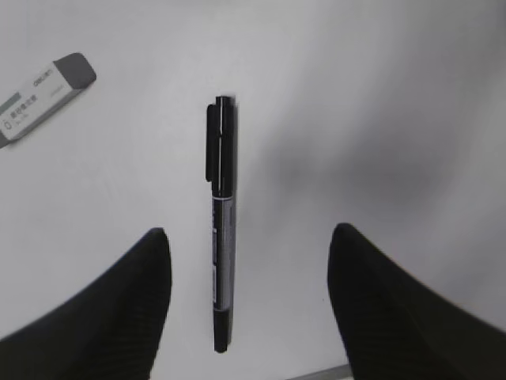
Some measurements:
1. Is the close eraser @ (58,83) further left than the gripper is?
Yes.
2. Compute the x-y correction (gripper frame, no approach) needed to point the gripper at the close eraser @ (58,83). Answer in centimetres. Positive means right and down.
-9.1, -3.5
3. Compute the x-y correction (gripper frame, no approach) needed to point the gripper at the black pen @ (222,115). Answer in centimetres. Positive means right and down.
-1.2, -2.2
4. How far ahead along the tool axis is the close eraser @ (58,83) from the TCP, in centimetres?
9.3
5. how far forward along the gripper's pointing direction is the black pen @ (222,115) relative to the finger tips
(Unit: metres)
0.082
